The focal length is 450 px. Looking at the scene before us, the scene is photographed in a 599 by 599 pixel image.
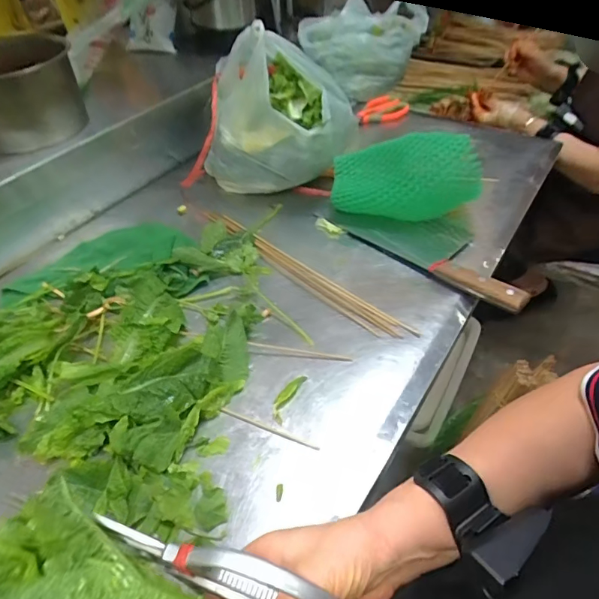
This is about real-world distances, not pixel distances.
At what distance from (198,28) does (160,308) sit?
0.768m

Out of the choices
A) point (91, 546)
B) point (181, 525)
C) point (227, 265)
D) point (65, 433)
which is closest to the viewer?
point (91, 546)

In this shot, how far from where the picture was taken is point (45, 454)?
1.464 ft

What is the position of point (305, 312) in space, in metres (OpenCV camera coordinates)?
(0.008, 0.017, 0.586)

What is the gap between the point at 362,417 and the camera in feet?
1.537

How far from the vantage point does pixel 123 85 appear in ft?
3.436

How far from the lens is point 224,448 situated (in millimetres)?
451

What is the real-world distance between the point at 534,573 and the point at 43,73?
80.1 centimetres

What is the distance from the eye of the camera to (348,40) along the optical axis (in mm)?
1043

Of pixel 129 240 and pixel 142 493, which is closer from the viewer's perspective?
pixel 142 493

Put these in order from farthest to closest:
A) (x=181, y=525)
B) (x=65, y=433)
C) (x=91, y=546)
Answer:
(x=65, y=433) → (x=181, y=525) → (x=91, y=546)

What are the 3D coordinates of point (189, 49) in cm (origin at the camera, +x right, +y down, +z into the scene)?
(-25.8, -58.7, 105.7)

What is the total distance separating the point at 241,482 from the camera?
0.427 m

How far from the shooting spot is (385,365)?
1.678 ft

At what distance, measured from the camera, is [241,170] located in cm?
76.8

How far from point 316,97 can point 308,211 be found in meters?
0.181

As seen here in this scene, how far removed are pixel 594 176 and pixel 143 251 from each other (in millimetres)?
808

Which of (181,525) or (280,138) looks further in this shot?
(280,138)

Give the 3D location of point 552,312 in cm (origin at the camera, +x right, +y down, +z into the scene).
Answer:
(72.4, 3.8, 129.1)

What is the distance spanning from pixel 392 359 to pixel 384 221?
0.256 meters

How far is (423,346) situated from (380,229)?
0.238 meters

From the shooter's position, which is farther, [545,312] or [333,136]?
[545,312]

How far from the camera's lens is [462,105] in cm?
104.0
